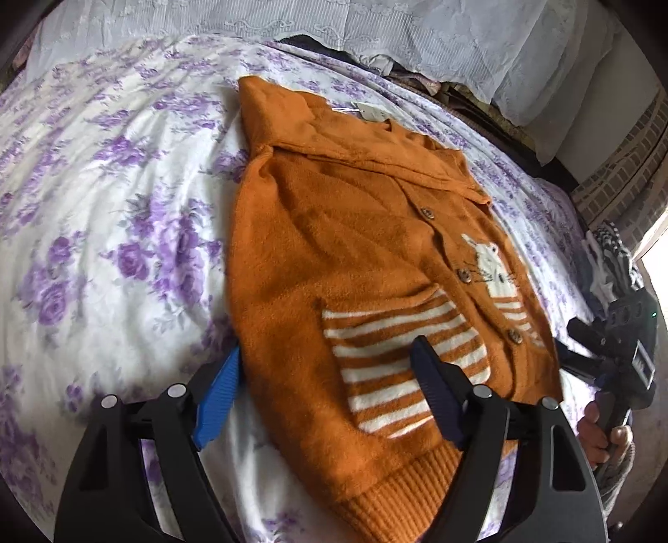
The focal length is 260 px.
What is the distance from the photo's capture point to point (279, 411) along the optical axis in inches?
3.70

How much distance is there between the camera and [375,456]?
9.3 centimetres

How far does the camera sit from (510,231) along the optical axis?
293 mm

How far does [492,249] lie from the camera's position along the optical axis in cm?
23.3

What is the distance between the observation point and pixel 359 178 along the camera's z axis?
0.654ft

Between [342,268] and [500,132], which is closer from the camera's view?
[342,268]

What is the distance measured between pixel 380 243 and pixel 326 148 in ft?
0.322

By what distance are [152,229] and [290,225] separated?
8.0 cm

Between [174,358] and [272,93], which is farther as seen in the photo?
[272,93]

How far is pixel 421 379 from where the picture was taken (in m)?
0.098

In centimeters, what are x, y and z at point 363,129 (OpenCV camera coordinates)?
(3.8, -16.3, 25.6)

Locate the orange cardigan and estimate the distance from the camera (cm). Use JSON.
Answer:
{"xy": [334, 251], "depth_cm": 14.9}

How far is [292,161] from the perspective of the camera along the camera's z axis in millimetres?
183

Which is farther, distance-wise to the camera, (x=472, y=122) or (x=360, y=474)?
(x=472, y=122)

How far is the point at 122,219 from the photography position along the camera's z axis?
10.0 cm

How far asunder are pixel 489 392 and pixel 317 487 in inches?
3.00

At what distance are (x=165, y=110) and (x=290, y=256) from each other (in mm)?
187

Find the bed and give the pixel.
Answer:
(105, 217)

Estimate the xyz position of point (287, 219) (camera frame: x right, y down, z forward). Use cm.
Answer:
(-2.6, -3.4, 15.3)
